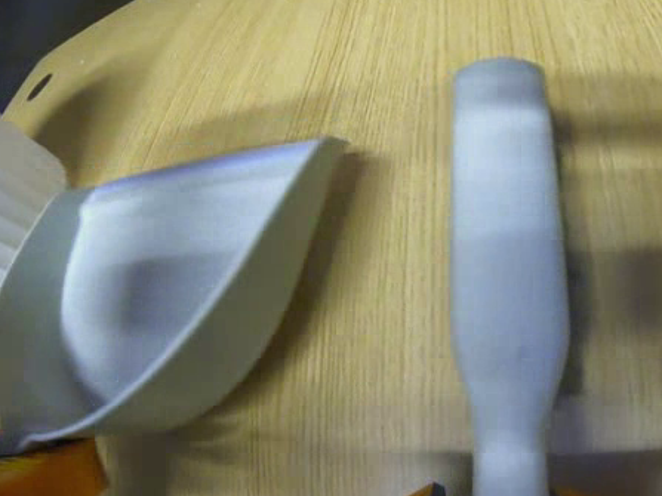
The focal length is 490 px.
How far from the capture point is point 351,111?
10.10 inches

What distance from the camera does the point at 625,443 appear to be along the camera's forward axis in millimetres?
133

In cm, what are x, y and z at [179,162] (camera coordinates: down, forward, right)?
(-6.5, 30.4, -10.4)

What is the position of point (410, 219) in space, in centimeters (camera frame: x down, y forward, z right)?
(-1.4, 20.9, 3.5)

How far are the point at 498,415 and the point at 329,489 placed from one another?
9.6 cm

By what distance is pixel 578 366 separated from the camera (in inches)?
6.01

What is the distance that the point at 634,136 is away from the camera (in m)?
0.183

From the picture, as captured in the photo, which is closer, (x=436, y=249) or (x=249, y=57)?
(x=436, y=249)

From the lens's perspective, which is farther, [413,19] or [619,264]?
[413,19]

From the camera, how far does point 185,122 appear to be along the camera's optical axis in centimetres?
32.2

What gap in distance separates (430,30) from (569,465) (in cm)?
27.8

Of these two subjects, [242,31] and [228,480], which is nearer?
[228,480]

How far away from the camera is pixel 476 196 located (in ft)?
0.502

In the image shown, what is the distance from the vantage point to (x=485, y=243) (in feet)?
0.470

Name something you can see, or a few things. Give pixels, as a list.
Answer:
- small broom [507, 276]

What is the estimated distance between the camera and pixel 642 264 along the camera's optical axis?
0.159 metres

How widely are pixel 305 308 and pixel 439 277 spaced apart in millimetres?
62

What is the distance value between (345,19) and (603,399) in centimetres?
30.8
